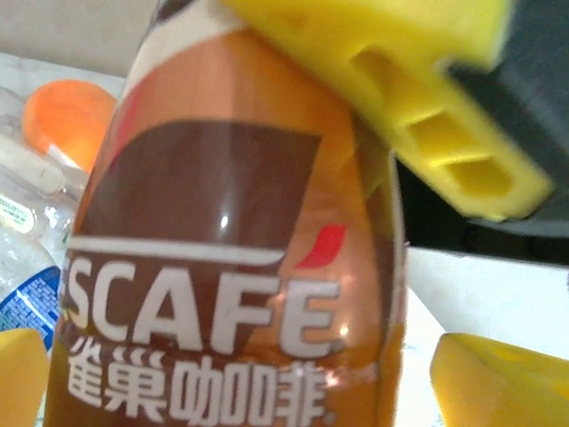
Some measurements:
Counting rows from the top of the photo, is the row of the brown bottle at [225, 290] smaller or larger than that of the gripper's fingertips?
smaller

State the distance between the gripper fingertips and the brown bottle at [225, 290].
4.4 cm

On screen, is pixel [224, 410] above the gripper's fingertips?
no

